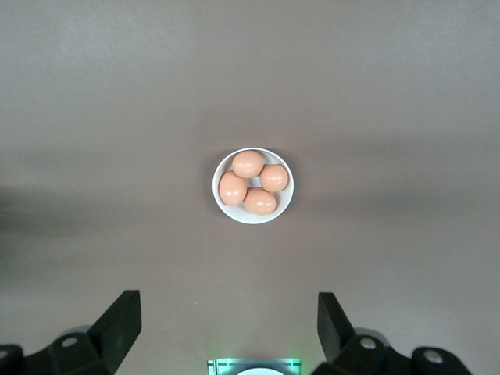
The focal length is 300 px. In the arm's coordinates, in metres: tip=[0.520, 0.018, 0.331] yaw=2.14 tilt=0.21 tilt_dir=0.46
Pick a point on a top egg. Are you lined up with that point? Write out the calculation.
Top egg: pixel (247, 162)
Where the gripper would land: (246, 168)
Offset right in the image ≈ 0.002 m
Offset up in the image ≈ 0.008 m
Image right, in the arm's axes = (cos(yaw), sin(yaw)) = (cos(2.14), sin(2.14)) = (-0.539, 0.842)
Image up, in the arm's axes = (-sin(yaw), cos(yaw)) = (-0.842, -0.539)
Move = offset right × image right + offset up × image up = 0.002 × (-0.539, 0.842) + 0.008 × (-0.842, -0.539) = (-0.008, -0.003) m
Goal = tip + move = (0.520, 0.018) + (-0.008, -0.003) = (0.512, 0.015) m
Distance to move = √((-0.008)² + (-0.003)²) = 0.009 m
Lined up (within 0.02 m)? 0.009 < 0.02, so yes
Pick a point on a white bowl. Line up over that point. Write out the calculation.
White bowl: pixel (237, 212)
Where the gripper would land: (246, 168)
Offset right in the image ≈ -0.016 m
Offset up in the image ≈ -0.075 m
Image right, in the arm's axes = (cos(yaw), sin(yaw)) = (cos(2.14), sin(2.14)) = (-0.539, 0.842)
Image up, in the arm's axes = (-sin(yaw), cos(yaw)) = (-0.842, -0.539)
Move = offset right × image right + offset up × image up = -0.016 × (-0.539, 0.842) + (-0.075) × (-0.842, -0.539) = (0.072, 0.027) m
Goal = tip + move = (0.520, 0.018) + (0.072, 0.027) = (0.592, 0.045) m
Distance to move = √(0.072² + 0.027²) = 0.077 m
Lined up before moving (within 0.02 m)? 0.077 ≥ 0.02, so no
